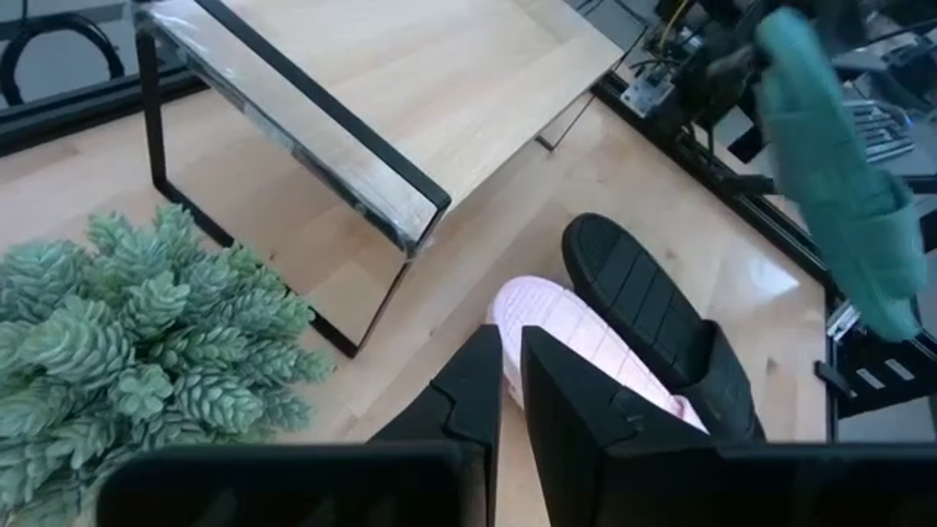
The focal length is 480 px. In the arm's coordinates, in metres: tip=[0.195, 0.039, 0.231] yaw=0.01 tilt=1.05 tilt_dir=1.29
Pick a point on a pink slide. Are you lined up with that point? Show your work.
Pink slide: at (535, 302)
Where the gripper would land if lowered vertically: (313, 514)
Error right in the picture ≈ 0.137 m
Error up in the picture ≈ 0.157 m
Picture right, in the arm's axes = (cos(yaw), sin(yaw)) = (cos(0.01), sin(0.01)) = (1.000, 0.010)
Picture up, in the arm's axes = (-sin(yaw), cos(yaw)) = (-0.010, 1.000)
Move = error right * picture right + error up * picture up = 0.137 * (1.000, 0.010) + 0.157 * (-0.010, 1.000) = (0.135, 0.158) m
New position = tip + move = (0.195, 0.039) + (0.135, 0.158) = (0.330, 0.197) m
Length of the move = sqrt(0.135^2 + 0.158^2) = 0.208 m
Lined up (within 0.02 m)? 0.208 >= 0.02, so no
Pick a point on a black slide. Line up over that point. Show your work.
Black slide: at (622, 284)
Where the gripper would land if lowered vertically: (313, 514)
Error right in the picture ≈ 0.219 m
Error up in the picture ≈ 0.187 m
Picture right, in the arm's axes = (cos(yaw), sin(yaw)) = (cos(0.01), sin(0.01)) = (1.000, 0.010)
Picture up, in the arm's axes = (-sin(yaw), cos(yaw)) = (-0.010, 1.000)
Move = error right * picture right + error up * picture up = 0.219 * (1.000, 0.010) + 0.187 * (-0.010, 1.000) = (0.217, 0.189) m
New position = tip + move = (0.195, 0.039) + (0.217, 0.189) = (0.412, 0.228) m
Length of the move = sqrt(0.217^2 + 0.189^2) = 0.288 m
Lined up to begin with (within 0.02 m)? 0.288 >= 0.02, so no
